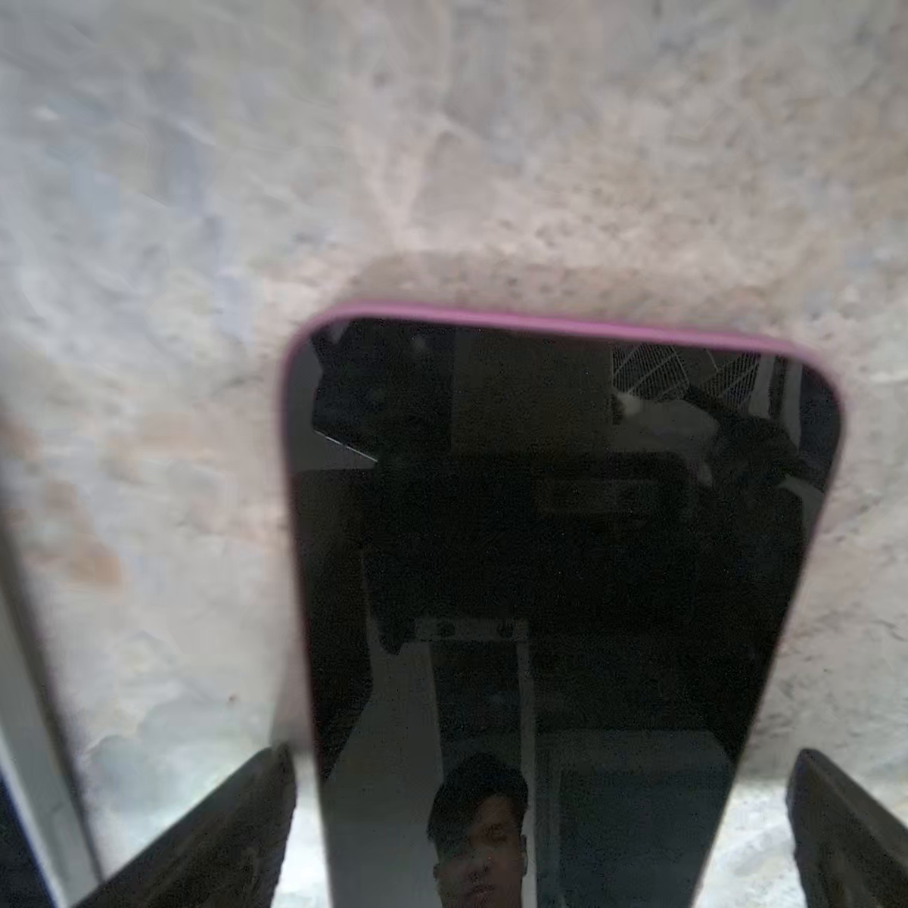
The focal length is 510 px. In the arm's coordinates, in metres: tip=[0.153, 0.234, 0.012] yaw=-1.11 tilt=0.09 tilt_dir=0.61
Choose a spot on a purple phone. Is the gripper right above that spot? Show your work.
Purple phone: at (562, 486)
Where the gripper would land: (522, 769)
Gap right in the picture ≈ 0.007 m
Gap up in the picture ≈ 0.054 m
Picture right, in the arm's axes = (cos(yaw), sin(yaw)) = (cos(-1.11), sin(-1.11)) = (0.445, -0.896)
Picture up, in the arm's axes = (-sin(yaw), cos(yaw)) = (0.896, 0.445)
Move = gap right × picture right + gap up × picture up = 0.007 × (0.445, -0.896) + 0.054 × (0.896, 0.445) = (0.051, 0.018) m
Goal = tip + move = (0.153, 0.234) + (0.051, 0.018) = (0.204, 0.252) m
Distance to move = √(0.051² + 0.018²) = 0.054 m
Lined up (within 0.02 m)? 0.054 ≥ 0.02, so no
